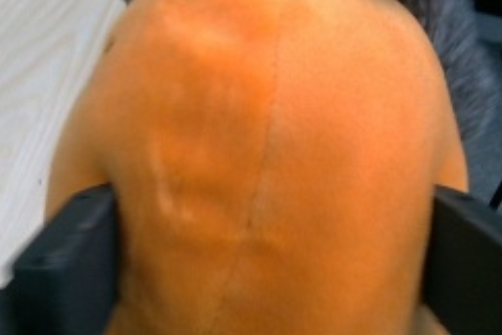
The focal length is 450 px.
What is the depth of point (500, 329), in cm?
7.0
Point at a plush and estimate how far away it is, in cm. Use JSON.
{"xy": [273, 156], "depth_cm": 7.6}
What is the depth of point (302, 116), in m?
0.08
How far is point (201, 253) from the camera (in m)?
0.08
